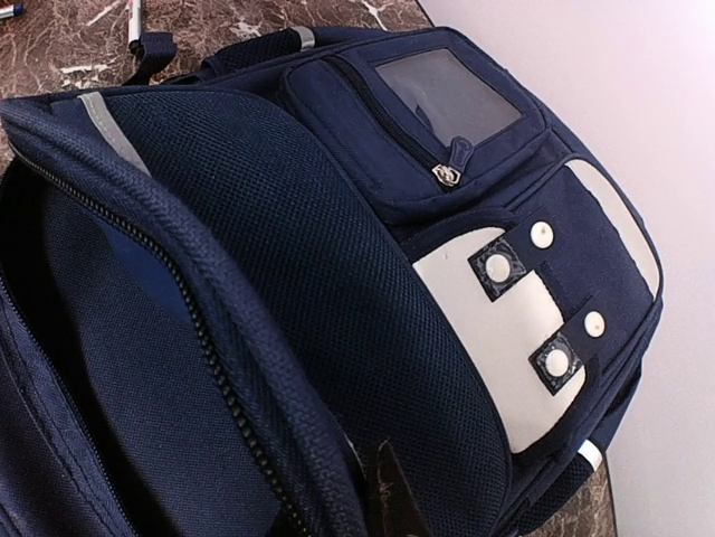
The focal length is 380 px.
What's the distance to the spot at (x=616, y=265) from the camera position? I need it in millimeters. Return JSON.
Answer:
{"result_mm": 204}
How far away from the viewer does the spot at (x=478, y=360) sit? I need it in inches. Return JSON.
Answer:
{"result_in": 6.6}
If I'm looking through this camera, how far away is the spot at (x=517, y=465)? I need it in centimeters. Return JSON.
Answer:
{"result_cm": 15.5}
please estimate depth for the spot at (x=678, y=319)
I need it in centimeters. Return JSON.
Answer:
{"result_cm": 27.6}
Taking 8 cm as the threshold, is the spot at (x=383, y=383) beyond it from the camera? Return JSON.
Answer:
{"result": true}
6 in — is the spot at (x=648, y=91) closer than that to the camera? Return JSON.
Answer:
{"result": false}
